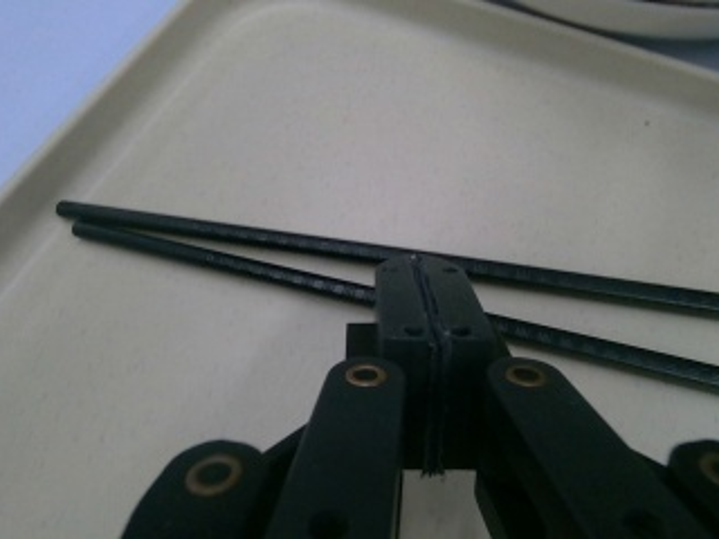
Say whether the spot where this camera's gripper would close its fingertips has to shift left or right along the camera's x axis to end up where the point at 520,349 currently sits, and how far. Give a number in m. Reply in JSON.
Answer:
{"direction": "right", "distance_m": 0.023}

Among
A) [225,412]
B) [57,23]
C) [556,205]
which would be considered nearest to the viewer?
[225,412]

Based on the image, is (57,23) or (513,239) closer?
(513,239)

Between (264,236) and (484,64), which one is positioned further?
(484,64)

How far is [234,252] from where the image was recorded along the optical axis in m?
0.120

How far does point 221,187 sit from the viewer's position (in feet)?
0.417

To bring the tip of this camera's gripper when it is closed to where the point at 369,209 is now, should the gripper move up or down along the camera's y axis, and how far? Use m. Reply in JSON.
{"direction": "up", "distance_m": 0.022}

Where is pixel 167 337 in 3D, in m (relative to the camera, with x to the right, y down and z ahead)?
(-0.044, 0.016, 0.111)

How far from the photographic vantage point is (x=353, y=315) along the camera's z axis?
0.112 metres

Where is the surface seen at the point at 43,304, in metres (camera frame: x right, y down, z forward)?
(-0.074, 0.008, 0.113)

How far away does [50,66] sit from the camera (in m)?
0.147

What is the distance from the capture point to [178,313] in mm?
113

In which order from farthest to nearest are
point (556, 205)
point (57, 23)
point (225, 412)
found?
1. point (57, 23)
2. point (556, 205)
3. point (225, 412)

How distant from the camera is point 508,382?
6.4 centimetres

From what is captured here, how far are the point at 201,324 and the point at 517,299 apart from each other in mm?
74

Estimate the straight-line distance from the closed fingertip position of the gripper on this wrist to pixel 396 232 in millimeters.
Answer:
19

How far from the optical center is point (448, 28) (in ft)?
0.483

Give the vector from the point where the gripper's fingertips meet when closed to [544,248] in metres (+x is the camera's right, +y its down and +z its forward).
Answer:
(0.035, -0.012, 0.008)

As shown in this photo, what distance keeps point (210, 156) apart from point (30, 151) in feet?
0.166

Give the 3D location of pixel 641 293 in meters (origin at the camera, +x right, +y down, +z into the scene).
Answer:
(0.066, 0.006, 0.113)

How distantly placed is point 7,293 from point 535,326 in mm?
122

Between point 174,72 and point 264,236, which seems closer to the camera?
point 264,236

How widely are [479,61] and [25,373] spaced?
0.474ft

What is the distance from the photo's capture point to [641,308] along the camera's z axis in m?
0.114

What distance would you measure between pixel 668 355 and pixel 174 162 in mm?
130

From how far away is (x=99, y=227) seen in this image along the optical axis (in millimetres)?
120
